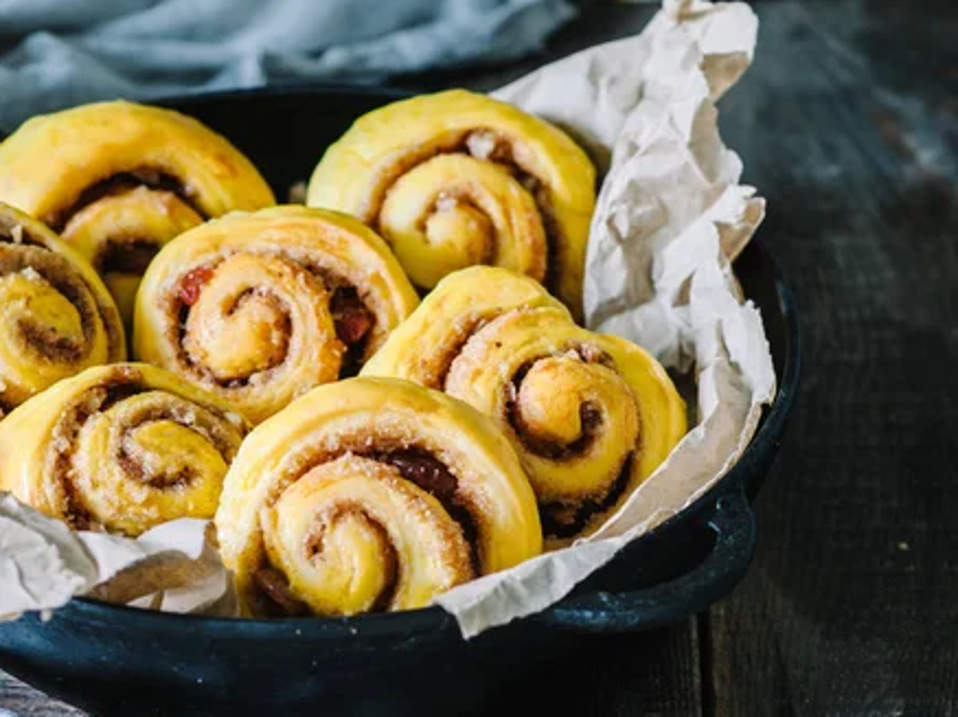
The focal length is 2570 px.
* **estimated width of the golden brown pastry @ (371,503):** 3.3 inches
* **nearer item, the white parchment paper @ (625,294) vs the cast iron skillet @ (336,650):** the cast iron skillet
